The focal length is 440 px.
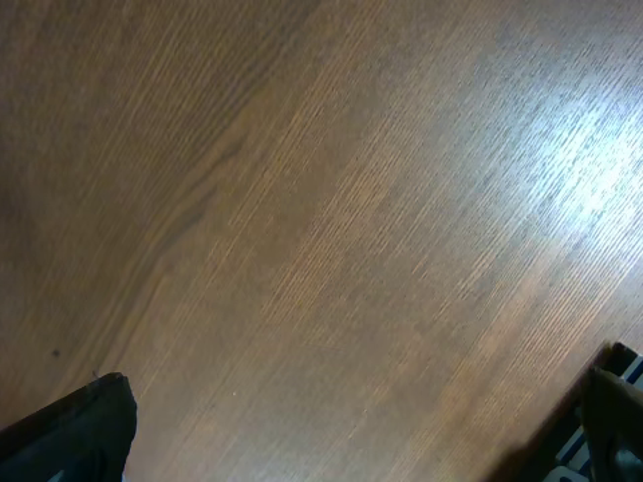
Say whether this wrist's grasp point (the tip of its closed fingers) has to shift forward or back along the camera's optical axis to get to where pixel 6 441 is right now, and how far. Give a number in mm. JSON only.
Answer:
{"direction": "back", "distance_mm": 27}

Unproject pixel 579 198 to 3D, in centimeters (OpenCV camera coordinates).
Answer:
(18.2, -3.0, 29.6)

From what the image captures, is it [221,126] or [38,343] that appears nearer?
[221,126]

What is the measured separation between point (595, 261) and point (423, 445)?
0.192 metres

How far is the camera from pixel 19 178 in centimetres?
28.4

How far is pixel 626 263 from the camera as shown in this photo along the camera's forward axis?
0.309m

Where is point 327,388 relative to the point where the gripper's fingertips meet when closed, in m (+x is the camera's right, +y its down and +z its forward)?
(0.001, 0.076, 0.231)

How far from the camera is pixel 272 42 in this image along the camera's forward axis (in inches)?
10.58

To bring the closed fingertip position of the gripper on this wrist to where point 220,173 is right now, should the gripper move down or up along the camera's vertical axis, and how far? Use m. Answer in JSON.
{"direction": "up", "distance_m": 0.079}

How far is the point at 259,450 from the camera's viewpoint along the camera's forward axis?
1.105ft

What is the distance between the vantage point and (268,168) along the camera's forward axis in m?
0.287

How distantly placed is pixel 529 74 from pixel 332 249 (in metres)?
0.174

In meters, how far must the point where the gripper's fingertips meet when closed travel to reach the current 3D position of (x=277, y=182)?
0.210

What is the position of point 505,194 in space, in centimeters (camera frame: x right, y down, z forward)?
(12.8, -3.2, 29.4)

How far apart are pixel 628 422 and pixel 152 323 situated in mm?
295

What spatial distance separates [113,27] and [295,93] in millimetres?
115

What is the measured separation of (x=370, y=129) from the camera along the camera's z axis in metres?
0.282

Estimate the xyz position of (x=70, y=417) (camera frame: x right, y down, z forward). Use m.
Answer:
(-0.044, 0.031, 0.078)

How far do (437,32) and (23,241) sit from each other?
301 millimetres

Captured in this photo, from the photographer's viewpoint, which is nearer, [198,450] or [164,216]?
[164,216]

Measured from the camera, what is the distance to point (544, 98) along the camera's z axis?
0.918 ft

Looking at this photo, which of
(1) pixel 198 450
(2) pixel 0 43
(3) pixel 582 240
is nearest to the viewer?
(2) pixel 0 43

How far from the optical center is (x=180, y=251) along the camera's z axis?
298 millimetres

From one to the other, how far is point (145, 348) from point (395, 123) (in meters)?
0.234

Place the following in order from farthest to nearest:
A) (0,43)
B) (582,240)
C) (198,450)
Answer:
(198,450) > (582,240) > (0,43)

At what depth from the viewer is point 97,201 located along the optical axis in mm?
289
